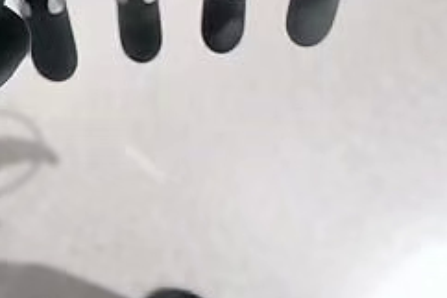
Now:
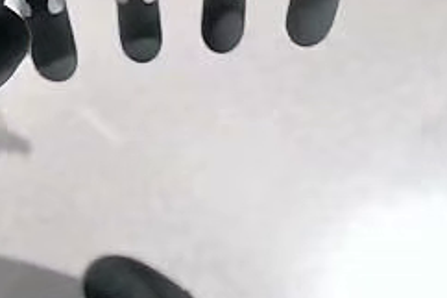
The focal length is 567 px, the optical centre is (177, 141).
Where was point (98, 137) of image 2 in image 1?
[159, 167]
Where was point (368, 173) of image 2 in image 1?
[442, 214]
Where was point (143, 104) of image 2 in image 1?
[205, 135]
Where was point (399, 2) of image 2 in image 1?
out of view
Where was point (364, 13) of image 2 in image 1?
[439, 48]
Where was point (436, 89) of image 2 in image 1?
out of view
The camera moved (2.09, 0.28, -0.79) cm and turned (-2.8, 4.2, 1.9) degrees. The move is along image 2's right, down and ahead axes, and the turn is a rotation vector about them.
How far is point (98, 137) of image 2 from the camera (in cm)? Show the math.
Match in image 1: (159, 167)
Lens distortion: small
Corrected for the turn = (159, 167) rotated by (2.8, -4.2, -1.9) degrees = (118, 141)
Parallax in x = 118 - 98 = 20 px
Pixels from centre = 118 - 177 = -59 px
Depth = (focal length · move right - pixels from centre · move ahead) / parallax = (567 · 2.09 - (-59) · (-0.79)) / 20 = (1185.03 - 46.61) / 20 = 1138.42 / 20 = 56.9 cm
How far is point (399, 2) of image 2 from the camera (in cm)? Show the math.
Match in image 1: out of view, so can't triangulate
Depth by eye ≈ 54.9 cm
